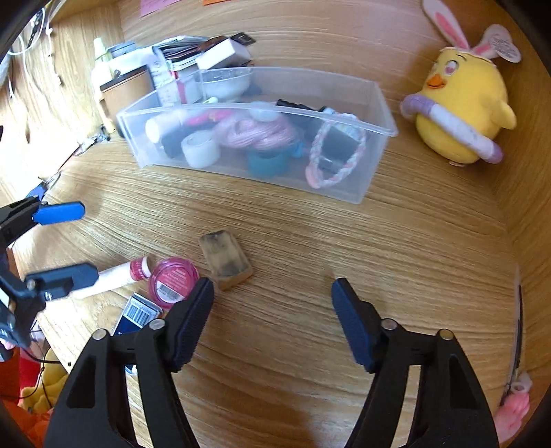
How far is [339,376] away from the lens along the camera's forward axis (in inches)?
3.69

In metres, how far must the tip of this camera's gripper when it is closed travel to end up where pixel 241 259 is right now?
0.026

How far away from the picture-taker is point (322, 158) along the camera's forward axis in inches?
5.71

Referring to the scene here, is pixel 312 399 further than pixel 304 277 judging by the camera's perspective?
No

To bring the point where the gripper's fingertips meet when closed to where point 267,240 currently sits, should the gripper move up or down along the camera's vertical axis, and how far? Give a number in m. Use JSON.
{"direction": "up", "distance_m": 0.028}

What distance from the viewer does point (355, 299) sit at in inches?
3.46

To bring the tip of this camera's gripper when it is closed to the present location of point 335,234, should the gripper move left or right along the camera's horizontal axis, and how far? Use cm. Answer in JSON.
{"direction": "right", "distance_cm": 4.6}

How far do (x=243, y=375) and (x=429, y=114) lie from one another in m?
0.292

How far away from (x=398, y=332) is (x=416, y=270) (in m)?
0.087

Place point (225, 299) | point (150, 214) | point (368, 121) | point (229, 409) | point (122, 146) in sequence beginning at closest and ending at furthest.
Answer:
point (229, 409) → point (225, 299) → point (150, 214) → point (368, 121) → point (122, 146)

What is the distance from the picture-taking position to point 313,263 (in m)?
0.139

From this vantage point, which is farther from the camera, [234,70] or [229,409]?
[234,70]

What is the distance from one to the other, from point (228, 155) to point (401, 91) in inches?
13.06

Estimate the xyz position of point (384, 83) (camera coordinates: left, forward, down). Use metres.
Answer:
(-0.196, 0.267, -0.253)

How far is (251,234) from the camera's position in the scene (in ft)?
0.510

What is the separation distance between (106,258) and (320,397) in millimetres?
192

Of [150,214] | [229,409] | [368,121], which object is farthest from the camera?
[368,121]

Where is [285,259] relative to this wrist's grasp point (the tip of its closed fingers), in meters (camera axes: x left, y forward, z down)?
(-0.008, 0.013, -0.016)

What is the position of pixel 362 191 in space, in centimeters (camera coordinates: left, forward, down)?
(-7.2, 15.5, -3.0)

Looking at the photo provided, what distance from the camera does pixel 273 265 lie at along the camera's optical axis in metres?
0.140

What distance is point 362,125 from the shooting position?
11.1cm

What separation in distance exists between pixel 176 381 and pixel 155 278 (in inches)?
2.67

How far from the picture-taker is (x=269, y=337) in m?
0.111

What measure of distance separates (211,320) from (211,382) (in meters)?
0.039

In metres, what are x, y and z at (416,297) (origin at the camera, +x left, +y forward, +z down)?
(-0.100, 0.117, 0.047)

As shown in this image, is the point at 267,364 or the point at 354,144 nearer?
the point at 267,364

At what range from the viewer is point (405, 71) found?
23.1 centimetres
